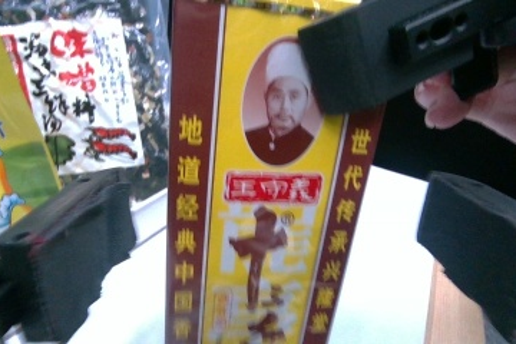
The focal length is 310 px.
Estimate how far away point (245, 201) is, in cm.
7.5
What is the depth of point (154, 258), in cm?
26.5
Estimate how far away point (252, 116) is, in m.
0.07
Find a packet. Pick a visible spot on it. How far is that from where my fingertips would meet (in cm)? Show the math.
Where the fingertips would meet: at (271, 190), depth ≈ 11.2 cm
Packet: at (267, 181), depth ≈ 7.4 cm
Forward = object depth - fingertip depth = 7.4 - 11.2 = -3.8 cm
Right of the fingertips ≈ -0.5 cm
Down from the fingertips ≈ -0.4 cm
Total distance = sqrt(forward^2 + right^2 + down^2) = sqrt((-3.8)^2 + (-0.5)^2 + (-0.4)^2) = 3.9 cm
